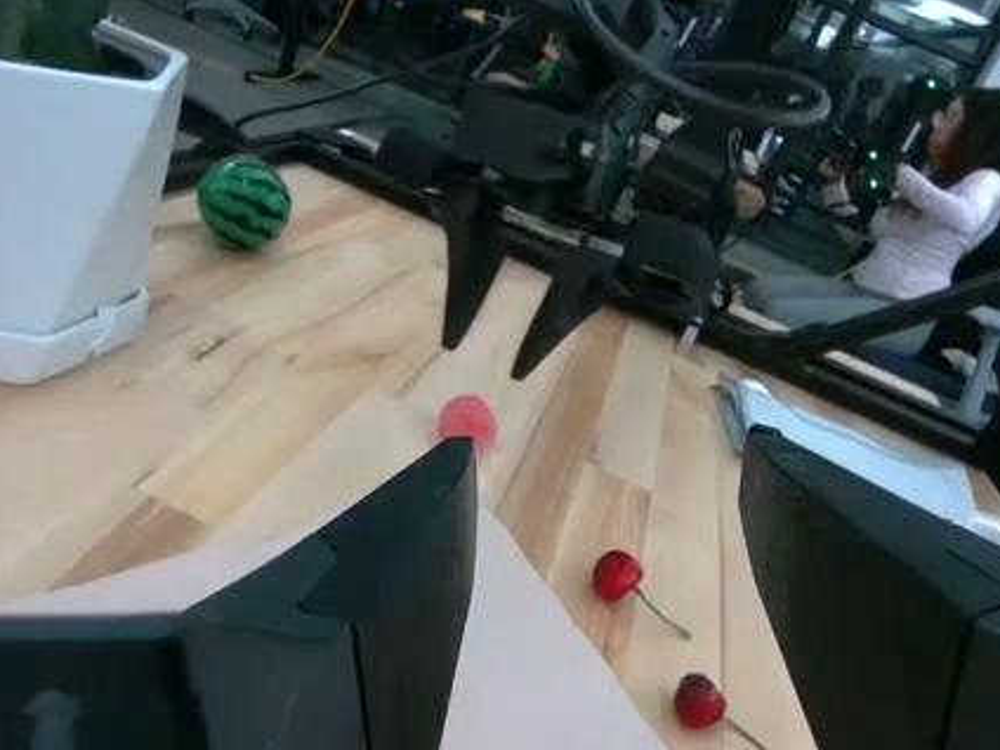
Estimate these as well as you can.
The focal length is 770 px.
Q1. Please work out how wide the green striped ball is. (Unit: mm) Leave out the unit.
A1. 59

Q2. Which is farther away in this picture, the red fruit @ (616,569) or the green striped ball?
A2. green striped ball

